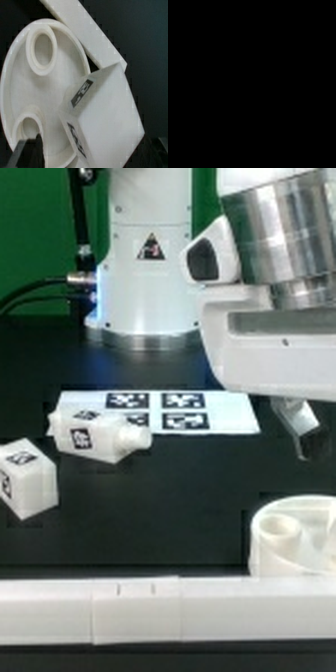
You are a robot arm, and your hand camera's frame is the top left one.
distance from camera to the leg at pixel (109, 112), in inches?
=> 3.1 in
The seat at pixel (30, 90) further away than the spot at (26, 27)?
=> yes
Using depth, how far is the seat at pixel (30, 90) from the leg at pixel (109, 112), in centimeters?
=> 11.2 cm
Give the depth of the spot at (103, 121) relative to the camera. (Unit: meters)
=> 0.079 m
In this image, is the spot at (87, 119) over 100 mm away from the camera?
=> no
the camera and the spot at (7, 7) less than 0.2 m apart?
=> yes
